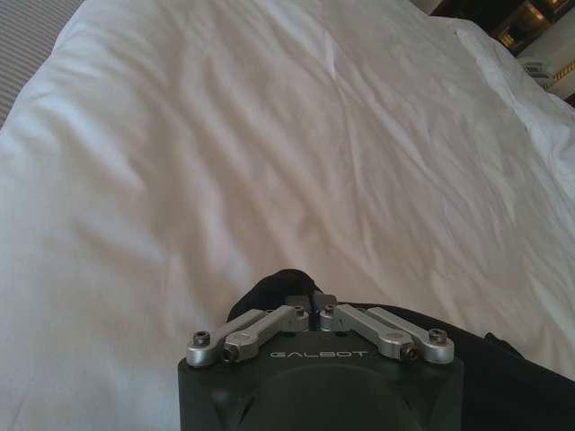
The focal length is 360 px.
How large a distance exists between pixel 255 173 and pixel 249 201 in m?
0.035

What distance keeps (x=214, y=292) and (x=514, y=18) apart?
8.849 feet

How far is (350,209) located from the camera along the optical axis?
0.365 meters

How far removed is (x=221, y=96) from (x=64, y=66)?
0.136 metres

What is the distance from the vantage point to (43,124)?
0.836ft

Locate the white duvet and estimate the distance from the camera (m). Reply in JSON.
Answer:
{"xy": [270, 135], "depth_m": 0.366}

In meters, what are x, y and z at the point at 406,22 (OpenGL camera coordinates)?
(0.318, 0.534, -0.958)

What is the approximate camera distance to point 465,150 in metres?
0.668

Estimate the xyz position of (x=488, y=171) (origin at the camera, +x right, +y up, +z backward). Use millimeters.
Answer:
(381, 93, -677)

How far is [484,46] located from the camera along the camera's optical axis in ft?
4.593

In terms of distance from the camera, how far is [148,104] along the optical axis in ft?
0.977

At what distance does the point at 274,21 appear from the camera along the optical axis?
1.743 feet

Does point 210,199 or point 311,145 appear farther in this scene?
point 311,145

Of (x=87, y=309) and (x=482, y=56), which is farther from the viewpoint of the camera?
(x=482, y=56)

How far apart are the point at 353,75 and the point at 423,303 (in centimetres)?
37.1

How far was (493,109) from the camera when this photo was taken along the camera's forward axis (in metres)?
0.954

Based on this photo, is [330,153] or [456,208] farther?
[456,208]

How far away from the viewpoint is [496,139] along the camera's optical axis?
0.790 metres
